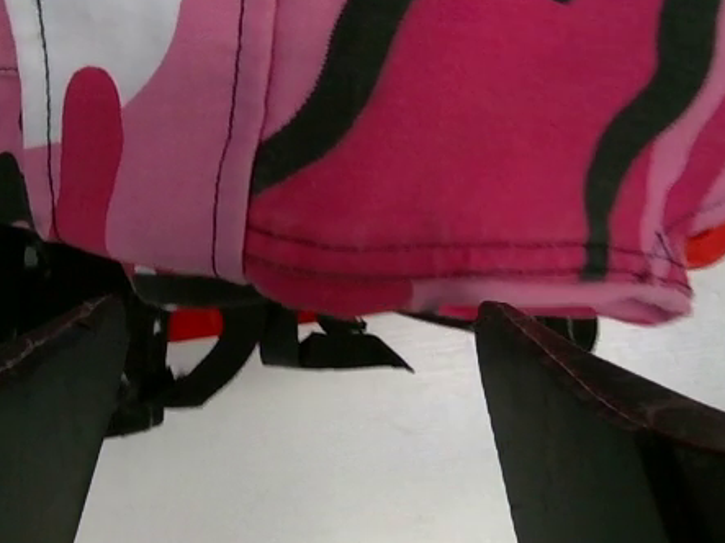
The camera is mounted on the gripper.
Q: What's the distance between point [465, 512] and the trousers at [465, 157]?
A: approx 273 millimeters
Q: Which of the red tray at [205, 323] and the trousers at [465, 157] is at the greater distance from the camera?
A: That's the red tray.
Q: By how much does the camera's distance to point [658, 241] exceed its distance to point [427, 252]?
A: Roughly 36 millimeters.
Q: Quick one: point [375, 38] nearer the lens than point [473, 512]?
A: Yes
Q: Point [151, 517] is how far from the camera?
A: It's roughly 349 millimeters from the lens.
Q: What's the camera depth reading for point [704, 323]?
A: It's 358 millimeters away.
